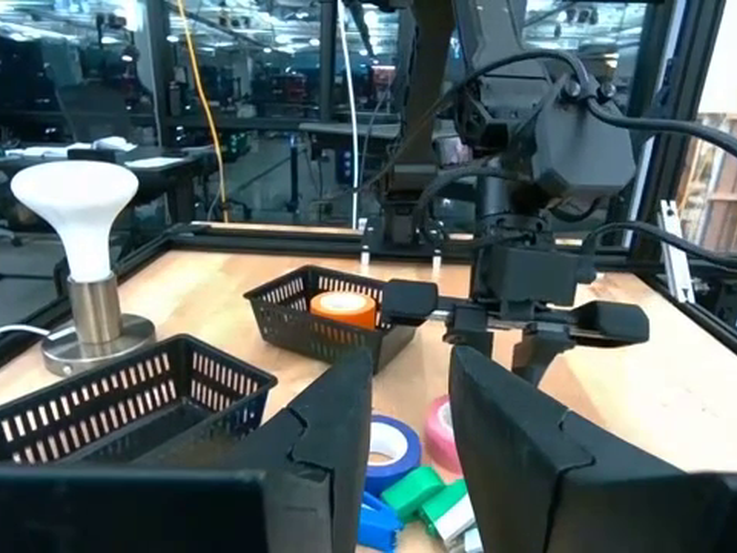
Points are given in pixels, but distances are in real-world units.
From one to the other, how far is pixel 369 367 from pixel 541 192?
0.278 meters

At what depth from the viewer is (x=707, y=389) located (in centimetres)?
45.5

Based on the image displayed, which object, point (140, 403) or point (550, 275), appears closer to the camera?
point (550, 275)

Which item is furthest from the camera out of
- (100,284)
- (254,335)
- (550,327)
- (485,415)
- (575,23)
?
(575,23)

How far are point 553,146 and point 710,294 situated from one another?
1.987ft

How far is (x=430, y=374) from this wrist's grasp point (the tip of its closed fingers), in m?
0.366

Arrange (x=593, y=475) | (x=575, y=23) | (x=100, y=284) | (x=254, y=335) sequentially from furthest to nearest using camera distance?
(x=575, y=23) > (x=254, y=335) > (x=100, y=284) > (x=593, y=475)

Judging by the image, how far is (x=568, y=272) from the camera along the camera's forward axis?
0.316 metres

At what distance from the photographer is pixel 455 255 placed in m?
0.788

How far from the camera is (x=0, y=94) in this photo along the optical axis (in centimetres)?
324.1

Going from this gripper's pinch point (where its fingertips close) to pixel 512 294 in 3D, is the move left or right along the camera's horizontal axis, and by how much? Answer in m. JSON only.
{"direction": "right", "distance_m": 0.085}

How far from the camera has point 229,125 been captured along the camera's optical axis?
3.444m

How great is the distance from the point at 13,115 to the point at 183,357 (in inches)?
145.59

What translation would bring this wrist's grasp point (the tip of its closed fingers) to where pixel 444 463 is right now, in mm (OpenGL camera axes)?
(45, -112, -241)

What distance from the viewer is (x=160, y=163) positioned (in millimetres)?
2067

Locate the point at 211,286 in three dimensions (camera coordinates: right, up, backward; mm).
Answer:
(-207, -13, -651)

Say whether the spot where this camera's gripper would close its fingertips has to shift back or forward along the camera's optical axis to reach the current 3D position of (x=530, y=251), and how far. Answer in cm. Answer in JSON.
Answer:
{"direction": "forward", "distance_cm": 21.1}

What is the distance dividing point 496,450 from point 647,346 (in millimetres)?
540

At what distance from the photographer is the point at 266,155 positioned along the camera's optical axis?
350.6 cm

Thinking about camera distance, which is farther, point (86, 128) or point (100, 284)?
point (86, 128)

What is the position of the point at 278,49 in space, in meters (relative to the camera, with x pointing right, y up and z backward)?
(-0.596, 1.501, -3.295)

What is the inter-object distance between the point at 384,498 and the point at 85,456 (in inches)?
8.24

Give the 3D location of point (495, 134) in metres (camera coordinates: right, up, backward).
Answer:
(0.092, 0.103, -0.364)

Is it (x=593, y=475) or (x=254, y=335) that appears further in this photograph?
(x=254, y=335)

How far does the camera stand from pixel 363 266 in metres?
0.751

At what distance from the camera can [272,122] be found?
340.4cm

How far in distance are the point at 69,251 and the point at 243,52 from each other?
3284 millimetres
